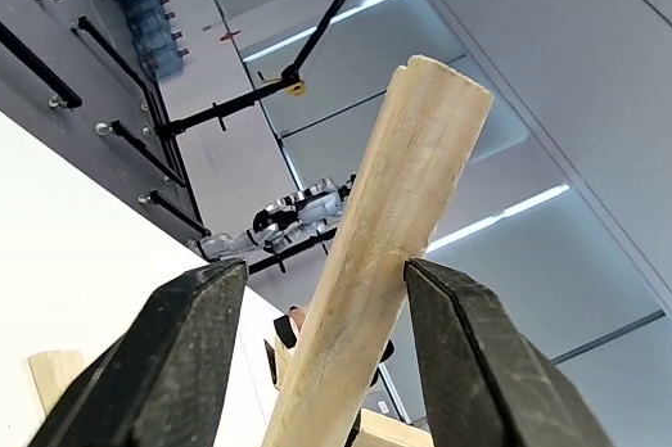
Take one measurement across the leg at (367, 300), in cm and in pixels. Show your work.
True size ~ 2.3 cm
Endpoints: (320, 280), (398, 314)
Size in the image = sqrt((398 - 320)**2 + (314 - 280)**2) = 85 px
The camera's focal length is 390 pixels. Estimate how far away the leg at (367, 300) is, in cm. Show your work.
Distance = focal length * true size / size in the image = 390 * 2.3 / 85 = 10.6 cm
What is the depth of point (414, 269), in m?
0.095
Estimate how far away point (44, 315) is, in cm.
32.6
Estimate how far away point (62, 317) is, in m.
0.344
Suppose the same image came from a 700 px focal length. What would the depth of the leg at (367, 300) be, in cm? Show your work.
Distance = focal length * true size / size in the image = 700 * 2.3 / 85 = 18.9 cm
